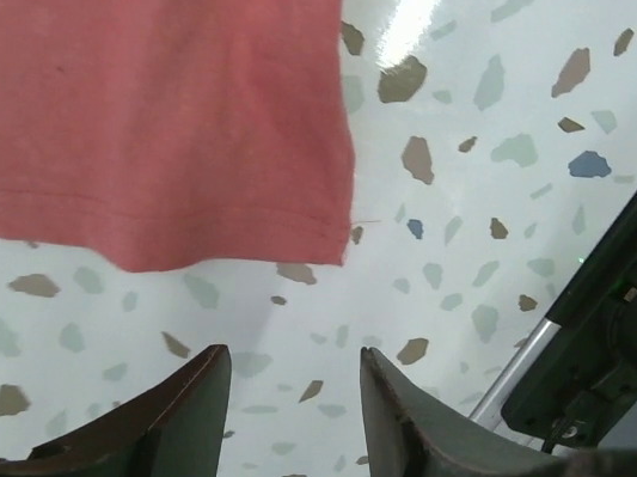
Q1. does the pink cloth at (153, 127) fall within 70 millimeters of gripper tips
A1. No

